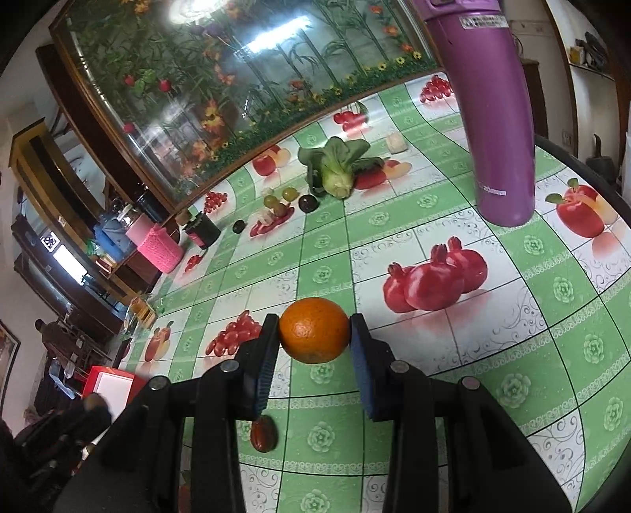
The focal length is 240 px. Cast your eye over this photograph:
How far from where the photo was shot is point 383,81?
93.6cm

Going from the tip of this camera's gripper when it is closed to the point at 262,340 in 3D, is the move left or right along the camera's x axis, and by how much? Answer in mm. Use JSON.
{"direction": "left", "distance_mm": 22}

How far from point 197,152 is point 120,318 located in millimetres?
3308

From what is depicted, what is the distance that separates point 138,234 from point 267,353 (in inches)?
20.30

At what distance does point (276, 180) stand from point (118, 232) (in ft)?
4.77

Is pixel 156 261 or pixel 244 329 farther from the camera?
pixel 156 261

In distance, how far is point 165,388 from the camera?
0.06 metres

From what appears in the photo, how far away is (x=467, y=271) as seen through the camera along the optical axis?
16.0 centimetres

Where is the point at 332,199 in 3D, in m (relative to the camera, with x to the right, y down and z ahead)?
(0.028, -0.087, 0.340)

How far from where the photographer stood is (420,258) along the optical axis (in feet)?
0.63

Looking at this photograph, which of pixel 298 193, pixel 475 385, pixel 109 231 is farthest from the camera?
pixel 109 231

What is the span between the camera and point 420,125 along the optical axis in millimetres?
369

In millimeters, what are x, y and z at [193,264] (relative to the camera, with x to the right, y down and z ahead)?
(-240, 9, 449)

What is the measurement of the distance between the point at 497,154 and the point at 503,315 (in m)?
0.11

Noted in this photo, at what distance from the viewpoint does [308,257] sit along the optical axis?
271 mm

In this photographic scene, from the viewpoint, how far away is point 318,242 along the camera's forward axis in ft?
0.92

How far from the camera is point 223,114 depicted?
1048 millimetres

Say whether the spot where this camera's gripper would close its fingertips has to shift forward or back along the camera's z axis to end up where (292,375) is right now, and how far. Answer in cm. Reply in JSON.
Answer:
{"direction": "forward", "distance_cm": 4.8}

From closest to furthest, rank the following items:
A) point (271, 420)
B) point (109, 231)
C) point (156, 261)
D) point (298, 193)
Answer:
1. point (271, 420)
2. point (298, 193)
3. point (156, 261)
4. point (109, 231)

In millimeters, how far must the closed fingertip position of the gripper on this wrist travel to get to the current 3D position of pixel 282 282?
139

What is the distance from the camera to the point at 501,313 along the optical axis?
124mm

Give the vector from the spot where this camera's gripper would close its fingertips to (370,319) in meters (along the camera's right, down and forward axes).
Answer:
(0.044, 0.009, 0.050)

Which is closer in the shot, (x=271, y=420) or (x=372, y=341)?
(x=372, y=341)

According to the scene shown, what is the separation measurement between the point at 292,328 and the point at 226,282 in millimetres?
249

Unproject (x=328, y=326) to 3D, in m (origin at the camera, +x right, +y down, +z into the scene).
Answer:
(0.007, 0.030, 0.105)
